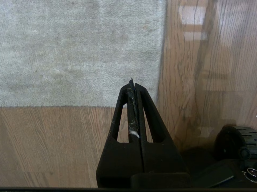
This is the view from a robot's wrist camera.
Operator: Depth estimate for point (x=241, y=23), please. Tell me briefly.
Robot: Estimated at 434 mm.
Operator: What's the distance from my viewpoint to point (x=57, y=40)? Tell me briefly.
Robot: 426 mm or so.
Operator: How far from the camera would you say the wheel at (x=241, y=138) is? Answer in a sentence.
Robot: It's roughly 459 mm from the lens.
